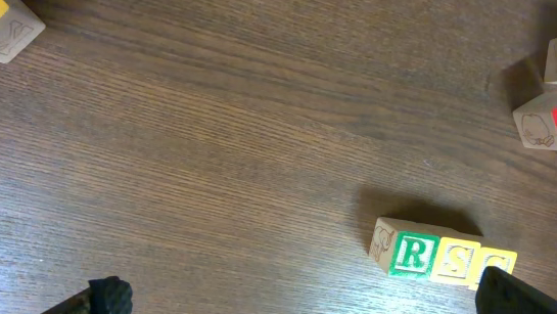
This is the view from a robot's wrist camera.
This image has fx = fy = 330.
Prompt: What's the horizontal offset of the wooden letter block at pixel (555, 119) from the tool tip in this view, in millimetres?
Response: Right: 169 millimetres.

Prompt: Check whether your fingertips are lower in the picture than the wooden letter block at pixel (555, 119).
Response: Yep.

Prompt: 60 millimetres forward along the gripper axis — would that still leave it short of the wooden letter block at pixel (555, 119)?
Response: Yep.

